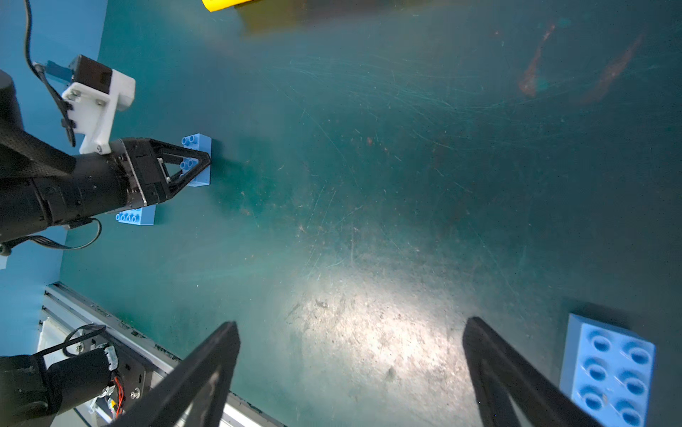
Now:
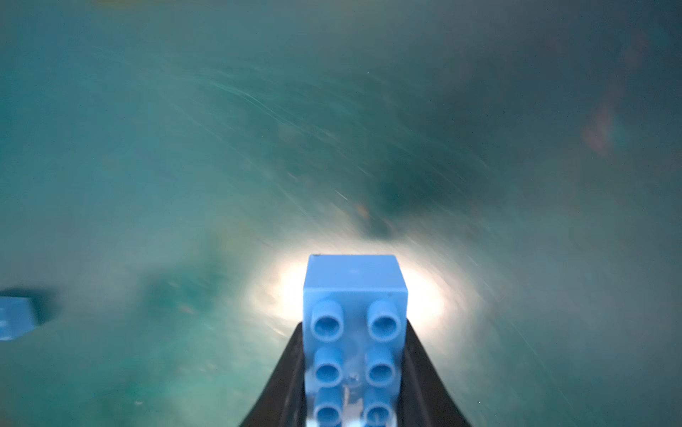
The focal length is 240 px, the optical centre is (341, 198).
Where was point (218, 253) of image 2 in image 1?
[274, 169]
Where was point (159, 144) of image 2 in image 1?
[256, 102]
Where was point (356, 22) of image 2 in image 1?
[378, 27]
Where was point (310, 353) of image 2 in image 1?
moved
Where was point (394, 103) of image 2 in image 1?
[396, 69]
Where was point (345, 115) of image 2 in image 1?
[366, 78]
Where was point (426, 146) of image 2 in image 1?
[414, 94]
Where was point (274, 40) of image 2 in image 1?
[331, 41]
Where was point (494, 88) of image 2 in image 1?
[459, 56]
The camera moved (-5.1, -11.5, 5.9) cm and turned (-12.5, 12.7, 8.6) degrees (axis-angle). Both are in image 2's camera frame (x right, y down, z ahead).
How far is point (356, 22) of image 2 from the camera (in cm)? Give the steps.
Same point in image 1: (378, 27)
Lens distortion: small, but non-square pixels can throw off triangulation
Estimated depth ≈ 14.7 cm
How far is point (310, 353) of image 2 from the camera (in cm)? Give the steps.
Same point in image 1: it moved, so can't triangulate
Estimated depth ≈ 7.4 cm
